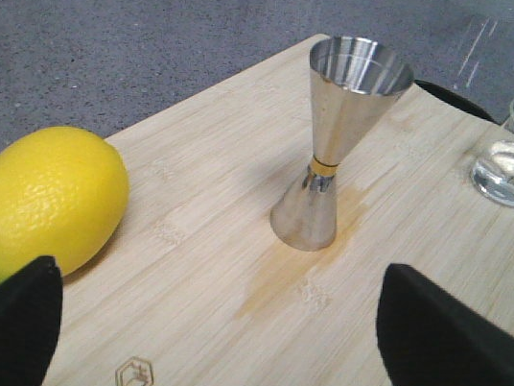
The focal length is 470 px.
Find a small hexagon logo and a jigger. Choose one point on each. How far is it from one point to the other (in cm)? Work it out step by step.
Small hexagon logo: at (133, 376), depth ≈ 21.1 cm
Jigger: at (357, 77), depth ≈ 22.4 cm
Gap across the image ≈ 16.9 cm
Depth gap = 22.4 - 21.1 = 1.3 cm
Straight-line distance = √(gap across the image² + depth gap²) = √(16.9² + 1.3²) = 16.9 cm
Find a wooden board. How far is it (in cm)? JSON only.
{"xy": [242, 319], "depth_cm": 23.8}
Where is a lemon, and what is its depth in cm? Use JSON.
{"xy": [50, 196], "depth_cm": 20.7}
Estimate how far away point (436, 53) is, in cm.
50.1
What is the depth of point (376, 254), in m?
0.278
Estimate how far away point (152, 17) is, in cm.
48.7
